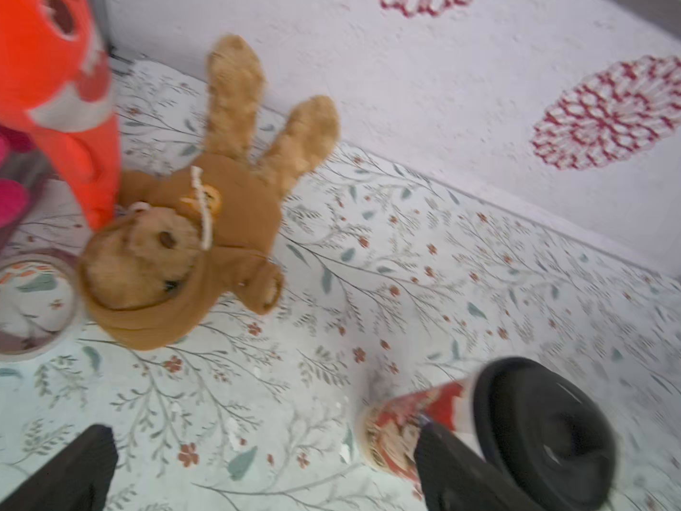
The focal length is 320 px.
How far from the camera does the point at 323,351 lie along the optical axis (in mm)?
357

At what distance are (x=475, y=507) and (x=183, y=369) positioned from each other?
275 mm

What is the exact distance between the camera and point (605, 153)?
1.937 ft

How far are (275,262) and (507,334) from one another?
333mm

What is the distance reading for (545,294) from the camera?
564mm

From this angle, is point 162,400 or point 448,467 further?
point 162,400

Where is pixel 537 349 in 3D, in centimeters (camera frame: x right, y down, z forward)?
(26.0, 12.1, 50.4)

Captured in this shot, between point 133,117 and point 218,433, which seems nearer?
point 218,433

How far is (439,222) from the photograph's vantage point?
53.6cm

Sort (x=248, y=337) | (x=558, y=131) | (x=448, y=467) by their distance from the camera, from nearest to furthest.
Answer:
(x=448, y=467) < (x=248, y=337) < (x=558, y=131)

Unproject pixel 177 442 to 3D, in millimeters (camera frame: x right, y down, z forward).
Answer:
(-143, 154, 257)

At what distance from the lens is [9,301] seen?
0.767ft

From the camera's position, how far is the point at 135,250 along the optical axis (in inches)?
8.59

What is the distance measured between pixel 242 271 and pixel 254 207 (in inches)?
2.44

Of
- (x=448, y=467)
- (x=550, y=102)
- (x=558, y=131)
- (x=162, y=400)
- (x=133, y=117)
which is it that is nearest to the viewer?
(x=448, y=467)

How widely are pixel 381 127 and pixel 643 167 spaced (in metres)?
0.41

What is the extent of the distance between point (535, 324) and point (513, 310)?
37 millimetres

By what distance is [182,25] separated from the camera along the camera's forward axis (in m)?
0.42

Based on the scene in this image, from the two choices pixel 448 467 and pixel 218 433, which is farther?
pixel 218 433

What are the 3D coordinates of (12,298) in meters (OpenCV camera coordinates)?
(-0.296, 0.037, 0.236)

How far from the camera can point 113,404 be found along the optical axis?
24.4 centimetres

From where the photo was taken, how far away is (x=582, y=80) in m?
0.50

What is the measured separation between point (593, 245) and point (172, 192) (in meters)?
0.73
